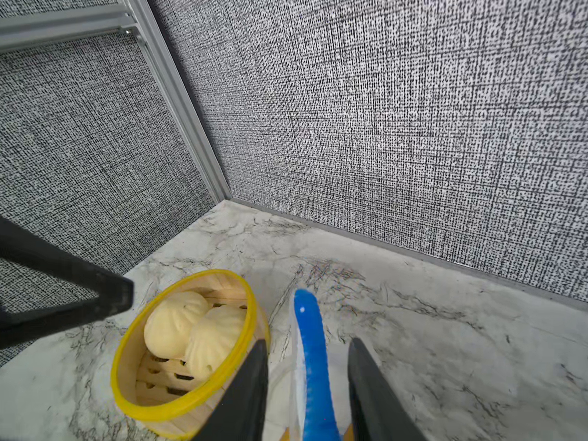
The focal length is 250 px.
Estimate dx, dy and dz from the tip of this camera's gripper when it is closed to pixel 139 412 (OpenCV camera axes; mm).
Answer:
(-150, 118, 148)

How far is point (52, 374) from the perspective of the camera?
393 millimetres

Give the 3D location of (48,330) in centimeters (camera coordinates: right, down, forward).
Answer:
(-10.3, 4.3, 11.2)

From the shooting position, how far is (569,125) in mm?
202

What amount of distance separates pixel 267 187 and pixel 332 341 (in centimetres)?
35.4

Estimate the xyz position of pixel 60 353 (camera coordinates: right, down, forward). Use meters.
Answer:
(-0.369, 0.197, 0.421)

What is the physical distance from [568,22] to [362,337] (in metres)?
0.333

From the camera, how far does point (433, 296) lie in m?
0.319

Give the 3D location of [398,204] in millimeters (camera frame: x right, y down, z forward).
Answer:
(158, -23, 358)

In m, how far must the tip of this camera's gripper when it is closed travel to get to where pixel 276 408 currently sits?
0.226

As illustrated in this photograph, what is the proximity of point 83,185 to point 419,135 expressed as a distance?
60.4cm

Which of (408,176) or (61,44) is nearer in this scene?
(408,176)

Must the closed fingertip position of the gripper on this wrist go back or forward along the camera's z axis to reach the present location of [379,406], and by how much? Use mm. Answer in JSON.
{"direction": "back", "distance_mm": 33}

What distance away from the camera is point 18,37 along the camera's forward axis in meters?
0.395

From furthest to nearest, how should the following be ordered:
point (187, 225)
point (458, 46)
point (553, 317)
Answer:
point (187, 225), point (553, 317), point (458, 46)

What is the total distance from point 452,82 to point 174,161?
1.935 ft

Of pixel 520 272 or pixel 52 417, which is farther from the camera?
pixel 52 417

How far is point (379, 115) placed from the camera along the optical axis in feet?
1.036

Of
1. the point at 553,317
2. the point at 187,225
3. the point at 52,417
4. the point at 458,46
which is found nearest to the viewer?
the point at 458,46

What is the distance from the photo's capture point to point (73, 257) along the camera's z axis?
125mm

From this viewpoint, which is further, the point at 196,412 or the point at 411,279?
the point at 411,279

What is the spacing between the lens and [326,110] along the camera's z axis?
36.5cm

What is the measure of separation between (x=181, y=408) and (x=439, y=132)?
1.231ft

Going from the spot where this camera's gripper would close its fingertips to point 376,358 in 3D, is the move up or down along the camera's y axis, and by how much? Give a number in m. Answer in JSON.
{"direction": "down", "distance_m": 0.099}

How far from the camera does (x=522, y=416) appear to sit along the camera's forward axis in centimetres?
21.0

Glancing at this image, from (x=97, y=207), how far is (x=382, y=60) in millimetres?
582

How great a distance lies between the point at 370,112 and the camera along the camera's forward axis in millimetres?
321
